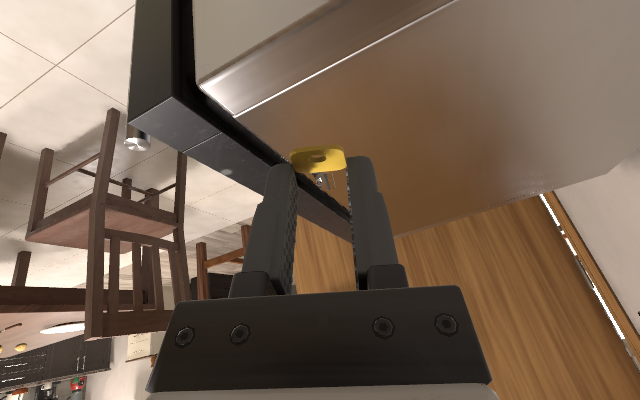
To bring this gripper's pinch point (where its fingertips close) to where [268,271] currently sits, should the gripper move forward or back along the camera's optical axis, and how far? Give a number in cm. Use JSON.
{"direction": "back", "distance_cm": 4.2}

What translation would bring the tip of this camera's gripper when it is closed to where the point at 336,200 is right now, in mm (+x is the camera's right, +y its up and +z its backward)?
(23, -12, -289)

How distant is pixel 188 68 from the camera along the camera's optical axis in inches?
8.93

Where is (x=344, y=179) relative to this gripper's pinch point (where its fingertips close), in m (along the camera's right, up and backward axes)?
(0.030, 0.014, -0.234)

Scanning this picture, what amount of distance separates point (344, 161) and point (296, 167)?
0.021 m

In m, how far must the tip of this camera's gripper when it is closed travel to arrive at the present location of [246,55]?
0.108

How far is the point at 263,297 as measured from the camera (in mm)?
71

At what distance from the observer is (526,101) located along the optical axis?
29.2cm

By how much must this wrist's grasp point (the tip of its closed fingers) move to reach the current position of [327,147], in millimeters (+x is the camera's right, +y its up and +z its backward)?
(2, 9, 19)

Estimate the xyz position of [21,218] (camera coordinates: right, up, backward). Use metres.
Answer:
(-1.914, -0.119, -1.889)

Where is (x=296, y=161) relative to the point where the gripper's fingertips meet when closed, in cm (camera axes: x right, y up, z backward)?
(-1.0, 0.4, 1.0)

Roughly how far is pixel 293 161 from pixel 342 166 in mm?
22

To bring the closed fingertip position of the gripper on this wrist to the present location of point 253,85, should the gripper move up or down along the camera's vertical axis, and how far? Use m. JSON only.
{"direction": "up", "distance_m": 0.068}

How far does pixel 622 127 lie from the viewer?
394 mm

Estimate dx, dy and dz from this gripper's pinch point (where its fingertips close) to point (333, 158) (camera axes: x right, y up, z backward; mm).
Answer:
(5, 5, 11)

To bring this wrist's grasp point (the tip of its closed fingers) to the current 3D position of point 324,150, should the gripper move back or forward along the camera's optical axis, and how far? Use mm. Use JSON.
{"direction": "back", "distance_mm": 18}

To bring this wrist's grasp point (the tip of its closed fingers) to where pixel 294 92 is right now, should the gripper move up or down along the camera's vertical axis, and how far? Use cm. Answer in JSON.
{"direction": "up", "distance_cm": 6.9}

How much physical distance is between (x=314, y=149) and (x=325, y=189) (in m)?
0.048

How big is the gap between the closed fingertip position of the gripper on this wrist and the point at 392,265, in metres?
0.059

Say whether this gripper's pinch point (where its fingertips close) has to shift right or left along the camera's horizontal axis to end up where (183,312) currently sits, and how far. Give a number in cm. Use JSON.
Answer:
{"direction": "left", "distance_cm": 3.4}
